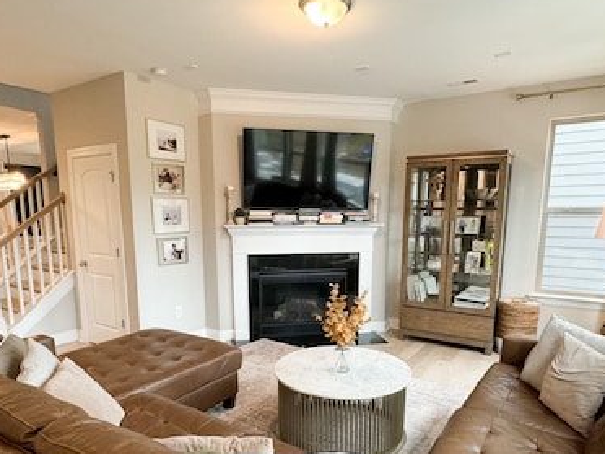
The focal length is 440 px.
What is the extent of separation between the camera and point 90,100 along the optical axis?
14.2 feet

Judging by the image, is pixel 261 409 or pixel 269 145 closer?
pixel 261 409

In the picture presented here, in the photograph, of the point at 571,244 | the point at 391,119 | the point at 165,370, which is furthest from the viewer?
the point at 391,119

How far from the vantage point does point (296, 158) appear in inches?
186

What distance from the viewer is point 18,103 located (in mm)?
5149

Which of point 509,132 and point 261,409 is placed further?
point 509,132

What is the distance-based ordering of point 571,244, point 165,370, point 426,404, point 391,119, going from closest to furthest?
1. point 165,370
2. point 426,404
3. point 571,244
4. point 391,119

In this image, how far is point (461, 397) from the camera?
10.3 feet

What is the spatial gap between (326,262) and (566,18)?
9.57 ft

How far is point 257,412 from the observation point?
9.18 ft

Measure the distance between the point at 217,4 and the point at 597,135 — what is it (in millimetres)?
3508

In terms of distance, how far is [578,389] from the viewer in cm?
196

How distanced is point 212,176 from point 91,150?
3.77ft

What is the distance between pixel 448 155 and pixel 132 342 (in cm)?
335

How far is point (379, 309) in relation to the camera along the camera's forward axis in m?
5.10

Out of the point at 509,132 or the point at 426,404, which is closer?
the point at 426,404

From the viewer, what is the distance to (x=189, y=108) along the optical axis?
15.1ft

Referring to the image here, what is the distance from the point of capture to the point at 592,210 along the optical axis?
4121 millimetres

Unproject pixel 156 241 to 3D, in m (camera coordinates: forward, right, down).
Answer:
(4.30, -1.43, 0.17)

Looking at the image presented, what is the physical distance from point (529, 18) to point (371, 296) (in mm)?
3045

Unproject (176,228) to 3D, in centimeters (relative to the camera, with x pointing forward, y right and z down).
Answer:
(447, -128, 5)

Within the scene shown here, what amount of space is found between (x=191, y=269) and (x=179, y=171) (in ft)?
3.33

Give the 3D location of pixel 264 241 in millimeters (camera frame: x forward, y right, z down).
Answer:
(4714, -411, 192)
